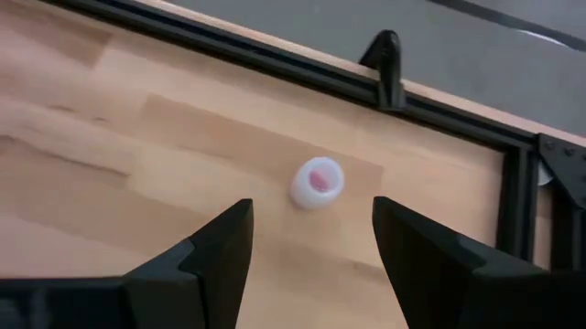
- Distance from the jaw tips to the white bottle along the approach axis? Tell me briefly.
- Something like 11.6 centimetres.
